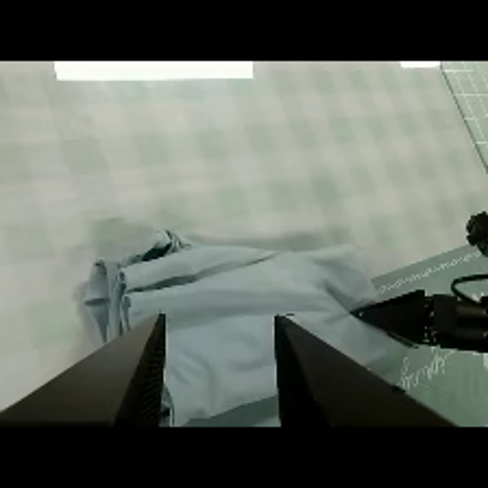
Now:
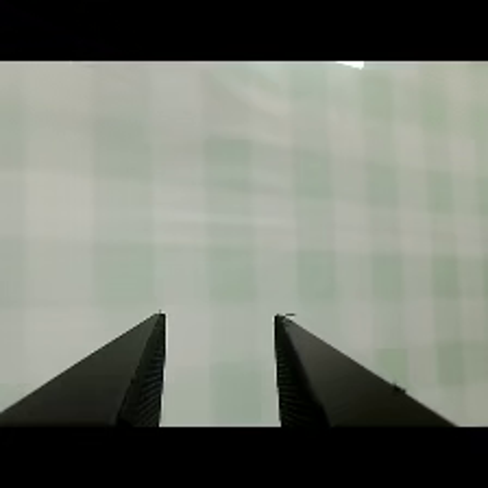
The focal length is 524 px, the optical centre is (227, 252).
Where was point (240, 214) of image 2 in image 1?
[21, 201]
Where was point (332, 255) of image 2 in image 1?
[114, 213]
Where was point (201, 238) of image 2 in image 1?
out of view
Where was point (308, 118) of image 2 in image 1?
[64, 119]
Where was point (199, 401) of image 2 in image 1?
[20, 341]
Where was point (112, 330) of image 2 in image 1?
out of view
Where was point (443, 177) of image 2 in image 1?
[205, 133]
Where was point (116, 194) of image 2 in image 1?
out of view
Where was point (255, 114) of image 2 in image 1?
[15, 126]
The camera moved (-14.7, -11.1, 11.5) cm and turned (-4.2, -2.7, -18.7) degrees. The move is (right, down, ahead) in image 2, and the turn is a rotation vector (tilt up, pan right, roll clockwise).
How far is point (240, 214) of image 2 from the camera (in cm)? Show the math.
Same point in image 1: (21, 201)
Lens distortion: small
Corrected for the turn = (21, 201) rotated by (4.2, 2.7, 18.7) degrees = (79, 104)
Disparity in x = 79 - 240 = -161 px
Pixels from centre = 79 - 227 = -148 px
Depth = (focal length · move right - pixels from centre · move ahead) / disparity = (524 · (-14.7) - (-148) · 11.5) / (-161) = (-7702.8 - (-1702)) / (-161) = -6000.8 / (-161) = 37.3 cm
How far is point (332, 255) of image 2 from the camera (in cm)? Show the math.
Same point in image 1: (114, 213)
Lens distortion: small
Corrected for the turn = (114, 213) rotated by (4.2, 2.7, 18.7) degrees = (163, 145)
Disparity in x = 163 - 332 = -169 px
Pixels from centre = 163 - 227 = -64 px
Depth = (focal length · move right - pixels from centre · move ahead) / disparity = (524 · (-14.7) - (-64) · 11.5) / (-169) = (-7702.8 - (-736)) / (-169) = -6966.8 / (-169) = 41.2 cm
